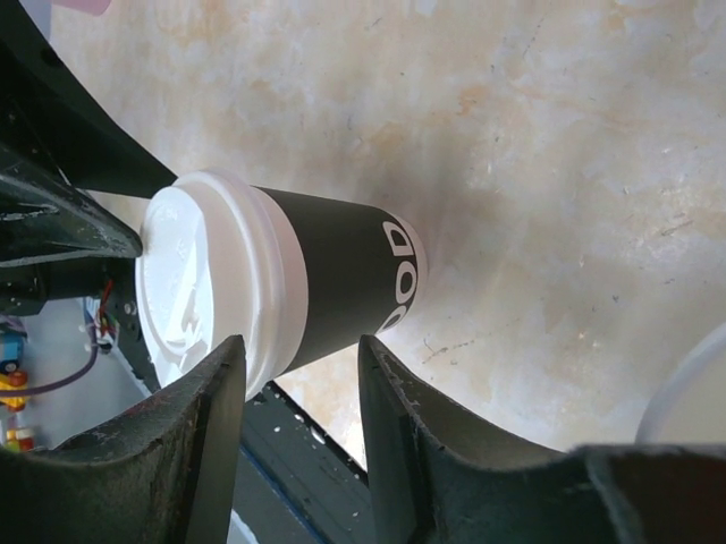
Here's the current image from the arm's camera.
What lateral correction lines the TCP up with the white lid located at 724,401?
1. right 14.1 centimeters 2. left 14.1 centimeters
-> 1
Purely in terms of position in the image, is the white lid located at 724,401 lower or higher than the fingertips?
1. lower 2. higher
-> 1
